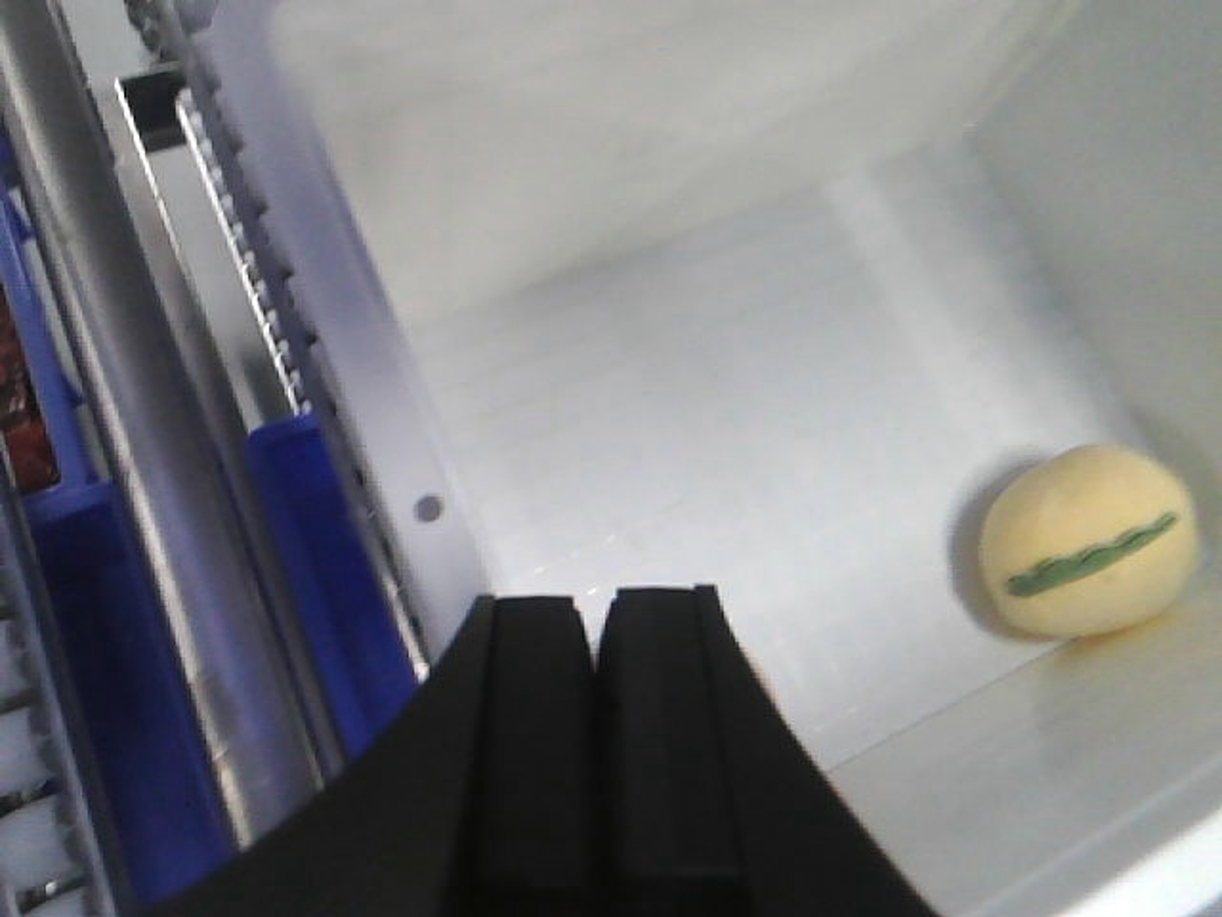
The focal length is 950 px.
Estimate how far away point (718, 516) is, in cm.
43.6
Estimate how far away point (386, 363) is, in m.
0.23
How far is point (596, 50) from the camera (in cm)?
31.3
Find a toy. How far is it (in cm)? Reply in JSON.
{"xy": [1087, 541], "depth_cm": 38.6}
